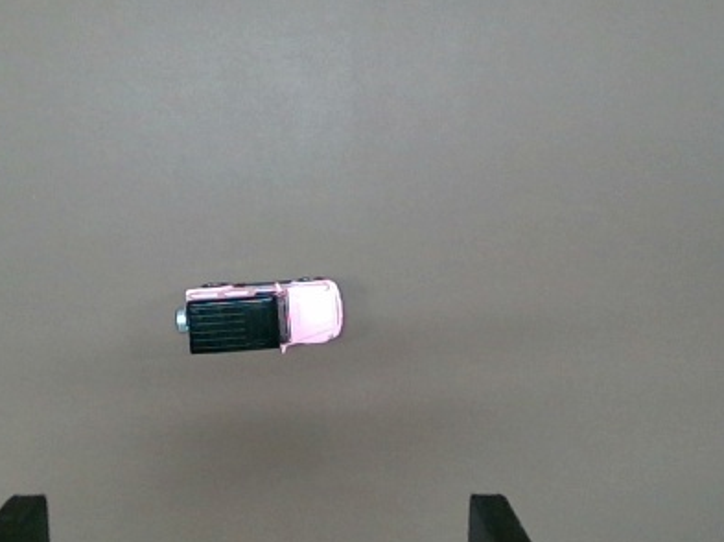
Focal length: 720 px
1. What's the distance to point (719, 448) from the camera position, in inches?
25.6 inches
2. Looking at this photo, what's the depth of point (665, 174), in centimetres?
61.6 centimetres
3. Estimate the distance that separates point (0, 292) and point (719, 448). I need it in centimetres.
63.2 centimetres
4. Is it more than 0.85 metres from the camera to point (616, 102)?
no
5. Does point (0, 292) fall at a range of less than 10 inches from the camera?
no
